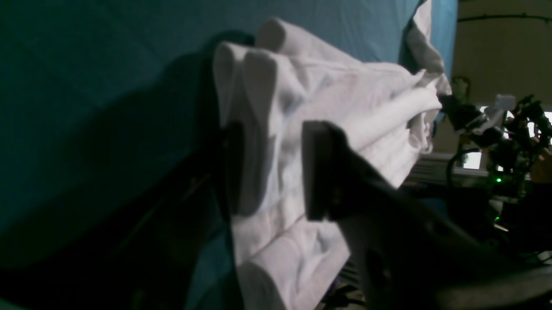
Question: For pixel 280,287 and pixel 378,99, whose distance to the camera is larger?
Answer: Pixel 378,99.

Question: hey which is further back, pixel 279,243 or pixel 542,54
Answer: Pixel 542,54.

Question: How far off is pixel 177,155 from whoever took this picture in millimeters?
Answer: 107 millimetres.

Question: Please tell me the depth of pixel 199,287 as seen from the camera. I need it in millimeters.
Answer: 123 millimetres.

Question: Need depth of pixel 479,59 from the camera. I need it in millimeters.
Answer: 1871 millimetres.

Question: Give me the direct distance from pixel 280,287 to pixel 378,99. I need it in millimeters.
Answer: 221 millimetres.

